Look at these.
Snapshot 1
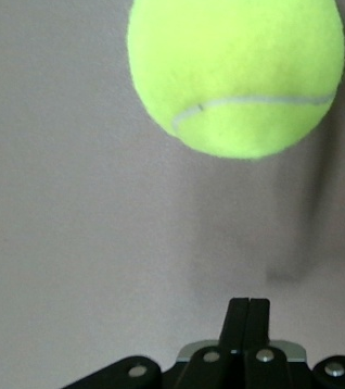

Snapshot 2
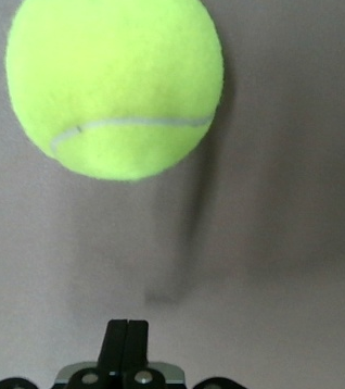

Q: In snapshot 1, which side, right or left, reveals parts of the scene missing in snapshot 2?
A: left
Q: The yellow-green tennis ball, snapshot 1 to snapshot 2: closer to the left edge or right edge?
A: left edge
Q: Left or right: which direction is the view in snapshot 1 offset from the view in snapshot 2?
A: left
